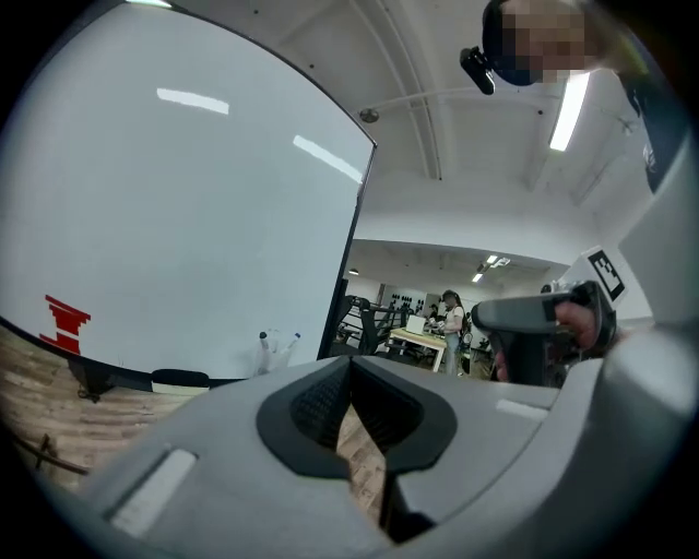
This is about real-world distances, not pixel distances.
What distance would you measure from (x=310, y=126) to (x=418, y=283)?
505.1cm

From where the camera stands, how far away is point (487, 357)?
12.013 ft

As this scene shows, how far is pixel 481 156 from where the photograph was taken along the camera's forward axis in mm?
1701

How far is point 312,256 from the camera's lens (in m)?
0.44

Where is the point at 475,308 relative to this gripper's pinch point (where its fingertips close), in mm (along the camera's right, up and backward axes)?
(120, 21, -29)

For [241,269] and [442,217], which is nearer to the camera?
[241,269]

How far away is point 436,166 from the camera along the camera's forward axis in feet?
7.09

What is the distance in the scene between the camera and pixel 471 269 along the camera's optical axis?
4.03 metres

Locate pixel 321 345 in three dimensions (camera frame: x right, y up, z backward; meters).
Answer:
(-0.080, -0.216, -0.488)

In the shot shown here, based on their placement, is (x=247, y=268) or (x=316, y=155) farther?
(x=316, y=155)

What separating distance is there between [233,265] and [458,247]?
2696 mm

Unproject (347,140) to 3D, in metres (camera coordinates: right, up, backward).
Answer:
(0.002, 0.470, -0.471)

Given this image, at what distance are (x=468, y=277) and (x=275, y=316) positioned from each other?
203.62 inches

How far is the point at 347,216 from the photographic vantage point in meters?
0.51

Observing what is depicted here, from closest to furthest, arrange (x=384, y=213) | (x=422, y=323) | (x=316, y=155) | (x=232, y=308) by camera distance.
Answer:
(x=232, y=308) → (x=316, y=155) → (x=422, y=323) → (x=384, y=213)

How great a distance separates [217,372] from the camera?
0.28 meters

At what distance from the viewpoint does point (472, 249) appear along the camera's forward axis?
6.792ft

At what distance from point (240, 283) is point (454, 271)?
17.160 ft

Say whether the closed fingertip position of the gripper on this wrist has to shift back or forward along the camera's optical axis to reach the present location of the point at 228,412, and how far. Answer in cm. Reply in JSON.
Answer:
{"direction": "back", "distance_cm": 7.1}

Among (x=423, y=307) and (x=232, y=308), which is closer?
(x=232, y=308)

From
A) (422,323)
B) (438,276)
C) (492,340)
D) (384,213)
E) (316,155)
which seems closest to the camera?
(492,340)

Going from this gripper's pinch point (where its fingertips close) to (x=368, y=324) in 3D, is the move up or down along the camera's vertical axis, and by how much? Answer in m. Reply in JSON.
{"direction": "down", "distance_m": 0.561}

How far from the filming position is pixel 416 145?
212.2 cm

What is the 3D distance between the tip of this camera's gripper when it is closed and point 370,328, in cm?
204.6

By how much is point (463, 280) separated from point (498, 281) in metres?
1.00

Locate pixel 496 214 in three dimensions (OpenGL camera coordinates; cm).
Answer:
(222.8, 93.0, -187.5)

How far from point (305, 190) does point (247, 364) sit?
17.99 inches
